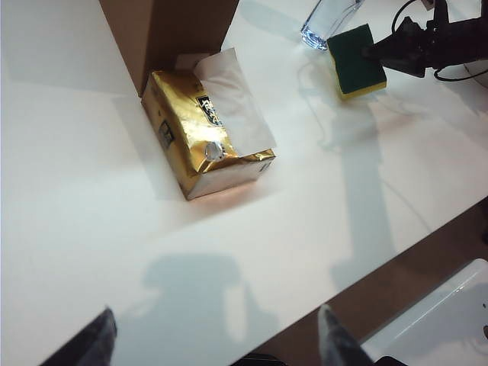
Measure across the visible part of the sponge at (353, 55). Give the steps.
True size ≈ 10.1 cm
Edge pixels: (346, 31), (365, 93)
Size in pixels = √((365 − 346)² + (93 − 31)²) = 65 px
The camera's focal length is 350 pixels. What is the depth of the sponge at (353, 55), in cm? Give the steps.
Distance from the camera = focal length × true size ÷ size in pixels = 350 × 10.1 ÷ 65 = 54.4 cm
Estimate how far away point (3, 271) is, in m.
0.286
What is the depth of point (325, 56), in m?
0.619
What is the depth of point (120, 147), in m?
0.379
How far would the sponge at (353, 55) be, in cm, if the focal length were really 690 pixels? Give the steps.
Distance from the camera = focal length × true size ÷ size in pixels = 690 × 10.1 ÷ 65 = 107.2 cm
